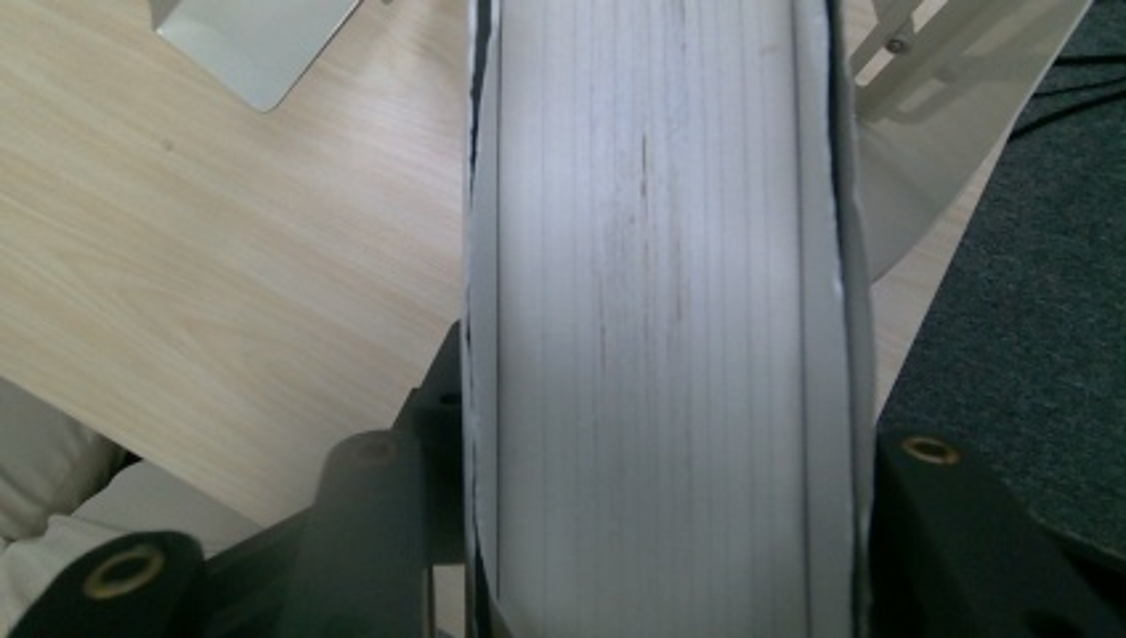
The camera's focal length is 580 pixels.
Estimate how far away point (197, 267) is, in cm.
30.6
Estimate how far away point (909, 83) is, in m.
0.25
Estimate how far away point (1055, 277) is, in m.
0.89
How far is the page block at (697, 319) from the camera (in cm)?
6.7
